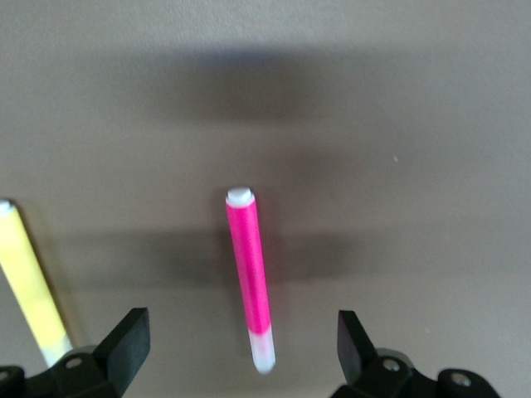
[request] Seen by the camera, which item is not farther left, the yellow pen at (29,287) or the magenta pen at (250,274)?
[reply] The magenta pen
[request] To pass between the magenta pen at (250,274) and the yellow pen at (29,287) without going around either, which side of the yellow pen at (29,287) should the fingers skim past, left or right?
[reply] Right
